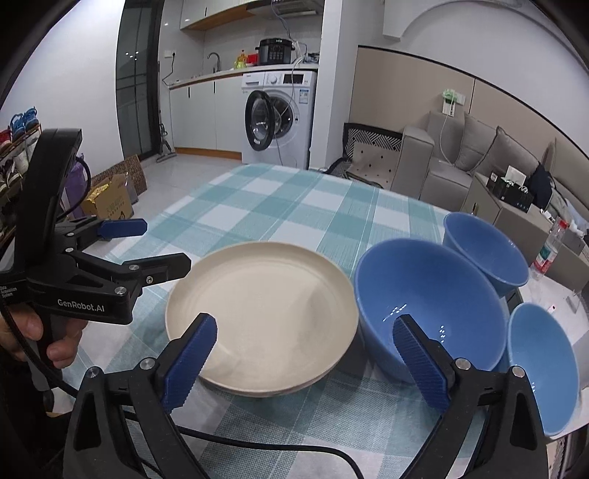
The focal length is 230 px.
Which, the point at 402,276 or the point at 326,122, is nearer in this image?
the point at 402,276

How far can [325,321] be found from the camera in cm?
23.3

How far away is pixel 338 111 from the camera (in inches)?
57.49

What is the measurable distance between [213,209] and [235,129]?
5.817 feet

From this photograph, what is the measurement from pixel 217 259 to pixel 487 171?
167.2 cm

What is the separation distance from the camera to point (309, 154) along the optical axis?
5.299 feet

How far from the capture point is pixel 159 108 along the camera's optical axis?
1.736 m

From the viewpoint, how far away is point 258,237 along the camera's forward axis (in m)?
0.359

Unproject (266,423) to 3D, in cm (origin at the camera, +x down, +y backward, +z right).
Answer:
(15.0, -15.8, -3.5)

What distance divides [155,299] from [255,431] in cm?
20.3

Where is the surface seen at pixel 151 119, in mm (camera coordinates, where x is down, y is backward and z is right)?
(-1516, -1749, -1726)

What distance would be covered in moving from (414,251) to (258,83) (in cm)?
176.0

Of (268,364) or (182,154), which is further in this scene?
(182,154)

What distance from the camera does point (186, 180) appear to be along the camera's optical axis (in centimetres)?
161.4

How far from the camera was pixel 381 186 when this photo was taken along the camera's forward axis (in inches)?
63.85

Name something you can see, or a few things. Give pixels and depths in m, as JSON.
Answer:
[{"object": "large blue bowl", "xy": [431, 306], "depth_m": 0.238}]

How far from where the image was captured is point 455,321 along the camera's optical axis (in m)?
0.210

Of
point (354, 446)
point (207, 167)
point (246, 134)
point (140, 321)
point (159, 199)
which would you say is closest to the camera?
point (354, 446)
